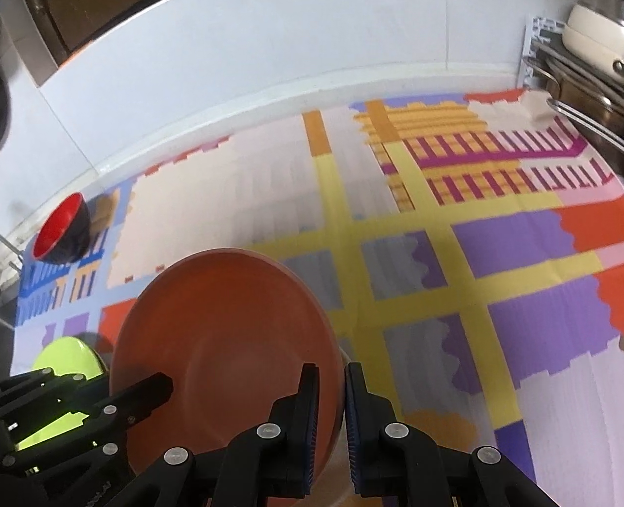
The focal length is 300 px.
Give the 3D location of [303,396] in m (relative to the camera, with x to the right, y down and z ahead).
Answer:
(-0.003, 0.047, 0.092)

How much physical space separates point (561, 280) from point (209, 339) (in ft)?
0.939

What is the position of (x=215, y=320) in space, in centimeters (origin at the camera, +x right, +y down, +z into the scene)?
(-5.6, 3.8, 16.7)

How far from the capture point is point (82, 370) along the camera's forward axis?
232mm

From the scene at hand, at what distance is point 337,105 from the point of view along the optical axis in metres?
0.395

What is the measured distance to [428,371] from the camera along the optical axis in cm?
19.2

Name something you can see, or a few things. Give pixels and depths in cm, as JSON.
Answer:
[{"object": "patterned mat", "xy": [498, 256], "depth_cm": 23.2}, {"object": "brown bowl", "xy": [227, 345], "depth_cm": 16.6}]

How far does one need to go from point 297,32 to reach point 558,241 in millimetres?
387

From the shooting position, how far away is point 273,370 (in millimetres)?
156

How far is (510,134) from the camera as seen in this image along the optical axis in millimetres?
326

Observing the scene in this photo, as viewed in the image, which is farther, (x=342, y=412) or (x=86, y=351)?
(x=86, y=351)

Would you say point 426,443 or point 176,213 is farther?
point 176,213

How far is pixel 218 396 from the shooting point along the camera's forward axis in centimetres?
15.8

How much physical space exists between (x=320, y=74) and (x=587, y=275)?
0.404m

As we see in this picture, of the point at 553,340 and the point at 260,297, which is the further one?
the point at 553,340

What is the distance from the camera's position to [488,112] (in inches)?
14.01

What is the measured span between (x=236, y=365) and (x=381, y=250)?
158 mm

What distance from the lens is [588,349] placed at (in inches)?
6.42
